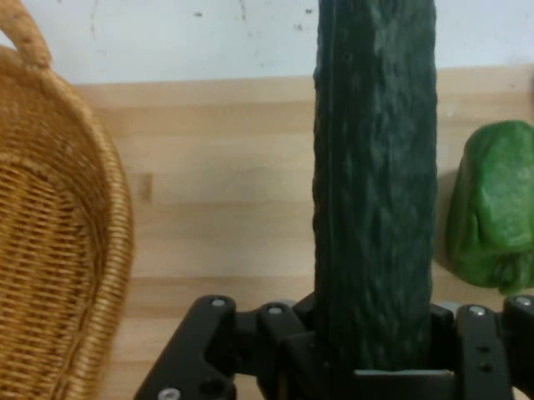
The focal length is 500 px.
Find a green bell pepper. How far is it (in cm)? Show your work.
Position in the image: (493, 209)
Endpoints: (489, 124), (489, 287)
Apparent size = 287 - 124 = 163 px
Actual size ≈ 8.6 cm
Depth = focal length × actual size / apparent size = 500 × 8.6 / 163 = 26.4 cm
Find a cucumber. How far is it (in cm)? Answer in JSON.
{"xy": [376, 183], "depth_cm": 11.6}
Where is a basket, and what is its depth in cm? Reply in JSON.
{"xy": [51, 249], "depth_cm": 31.7}
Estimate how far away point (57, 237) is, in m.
0.319
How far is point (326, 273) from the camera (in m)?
0.123
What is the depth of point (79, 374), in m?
0.221
